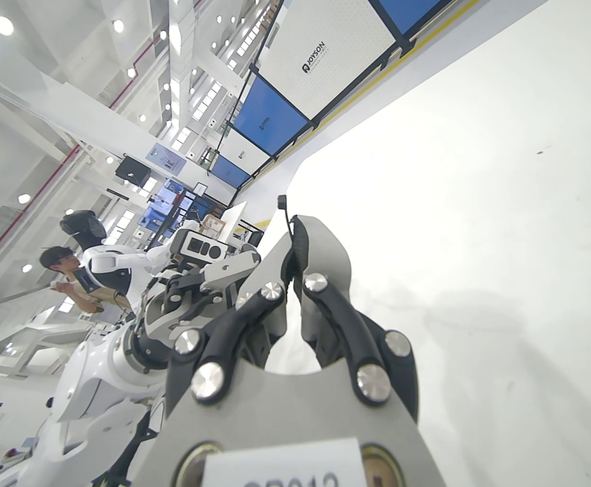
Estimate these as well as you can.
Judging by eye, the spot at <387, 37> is 6 ft from the camera.
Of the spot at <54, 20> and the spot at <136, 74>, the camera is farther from the spot at <136, 74>.
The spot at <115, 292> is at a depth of 5 ft.
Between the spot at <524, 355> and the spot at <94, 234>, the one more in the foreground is the spot at <524, 355>.
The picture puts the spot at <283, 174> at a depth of 10 ft.
